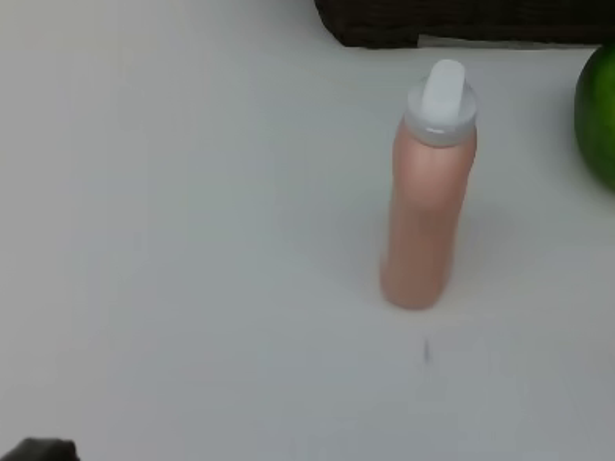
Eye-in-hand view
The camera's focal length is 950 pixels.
<question>Does the pink bottle at (436, 135) have a width larger than 2 inches? Yes or no?</question>
<answer>No</answer>
<question>How far into the scene is the pink bottle at (436, 135), counting from the camera? A rough figure will do.</question>
<answer>14 inches</answer>
